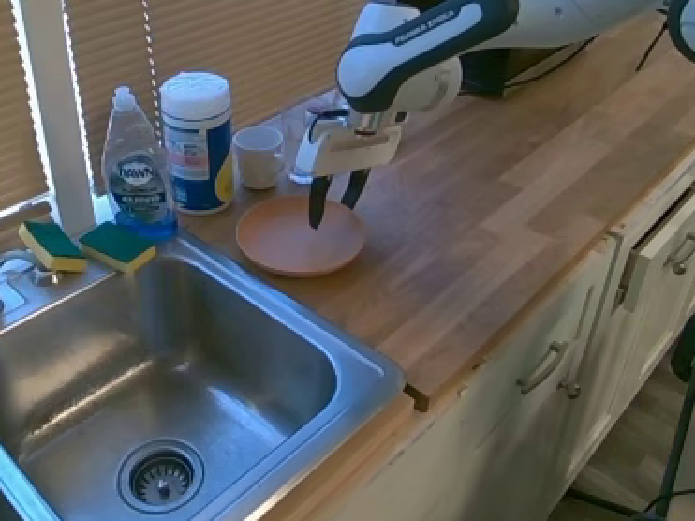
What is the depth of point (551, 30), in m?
0.812
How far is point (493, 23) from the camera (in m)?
0.813
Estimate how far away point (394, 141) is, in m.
1.168
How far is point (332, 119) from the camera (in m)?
1.063
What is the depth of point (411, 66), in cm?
88.2
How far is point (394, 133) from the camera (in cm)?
115.8
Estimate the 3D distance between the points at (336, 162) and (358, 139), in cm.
5.2
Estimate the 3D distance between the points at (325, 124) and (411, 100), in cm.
14.6
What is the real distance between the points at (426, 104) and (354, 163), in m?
0.181
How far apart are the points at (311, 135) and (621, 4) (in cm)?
42.5
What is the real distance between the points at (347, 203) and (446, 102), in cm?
26.5
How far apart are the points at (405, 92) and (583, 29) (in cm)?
21.6
